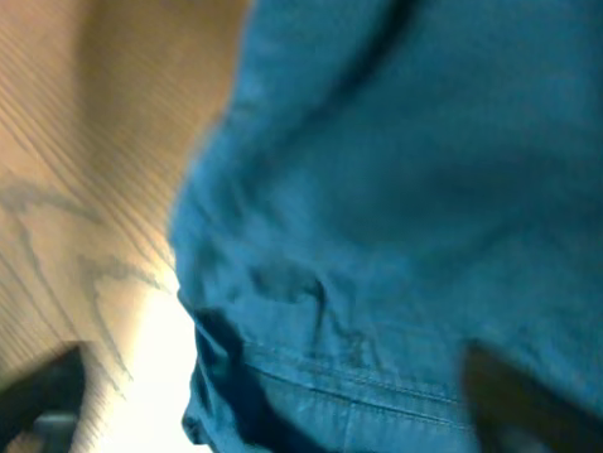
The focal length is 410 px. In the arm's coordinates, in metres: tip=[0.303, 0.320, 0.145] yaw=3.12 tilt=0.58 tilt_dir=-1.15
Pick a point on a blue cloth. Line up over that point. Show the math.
Blue cloth: pixel (428, 205)
Where the gripper would land: (339, 308)
Error right in the picture ≈ 0.049 m
Error up in the picture ≈ 0.057 m
Picture right, in the arm's axes = (cos(yaw), sin(yaw)) = (cos(3.12), sin(3.12)) = (-1.000, 0.022)
Picture up, in the arm's axes = (-sin(yaw), cos(yaw)) = (-0.022, -1.000)
Move = error right · picture right + error up · picture up = 0.049 · (-1.000, 0.022) + 0.057 · (-0.022, -1.000) = (-0.050, -0.056) m
New position = tip + move = (0.303, 0.320) + (-0.050, -0.056) = (0.253, 0.264) m
Distance to move = √((-0.050)² + (-0.056)²) = 0.075 m
Lined up before the move (within 0.02 m)? 0.075 ≥ 0.02, so no
